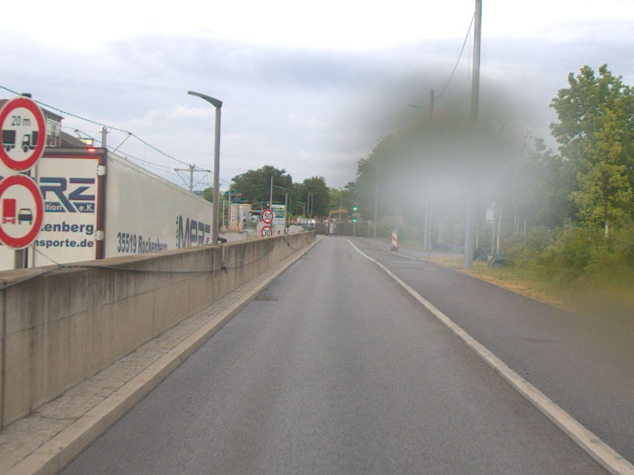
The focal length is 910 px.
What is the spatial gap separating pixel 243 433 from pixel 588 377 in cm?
400

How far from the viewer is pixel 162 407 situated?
7.66 meters

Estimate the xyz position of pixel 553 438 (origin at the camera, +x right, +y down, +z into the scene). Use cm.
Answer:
(174, 141, 663)

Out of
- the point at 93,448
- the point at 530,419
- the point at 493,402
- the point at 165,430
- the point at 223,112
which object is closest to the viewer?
the point at 93,448

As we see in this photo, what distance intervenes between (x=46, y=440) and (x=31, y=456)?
1.25m

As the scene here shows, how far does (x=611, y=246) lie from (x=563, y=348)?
13.7 m

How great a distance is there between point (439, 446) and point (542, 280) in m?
20.7

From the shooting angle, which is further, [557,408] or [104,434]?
[557,408]

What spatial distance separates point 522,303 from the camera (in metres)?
18.0

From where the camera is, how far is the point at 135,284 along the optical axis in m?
9.89

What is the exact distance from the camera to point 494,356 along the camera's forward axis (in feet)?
34.6

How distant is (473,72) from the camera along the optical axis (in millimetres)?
33479

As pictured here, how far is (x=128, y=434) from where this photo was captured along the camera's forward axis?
22.2 feet

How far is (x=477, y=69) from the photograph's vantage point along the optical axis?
110 feet

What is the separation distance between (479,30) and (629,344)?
923 inches

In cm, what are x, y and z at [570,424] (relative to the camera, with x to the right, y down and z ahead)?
(196, 138, 698)

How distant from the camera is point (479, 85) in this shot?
110ft

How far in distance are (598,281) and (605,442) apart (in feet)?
59.9

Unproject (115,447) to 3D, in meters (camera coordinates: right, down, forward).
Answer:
(-1.37, 1.36, 6.25)

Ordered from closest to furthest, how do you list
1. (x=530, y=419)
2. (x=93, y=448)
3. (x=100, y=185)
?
(x=93, y=448) → (x=530, y=419) → (x=100, y=185)

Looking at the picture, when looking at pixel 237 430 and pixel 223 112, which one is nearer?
pixel 237 430

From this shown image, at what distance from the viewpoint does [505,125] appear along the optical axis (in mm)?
37411

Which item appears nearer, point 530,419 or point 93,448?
point 93,448
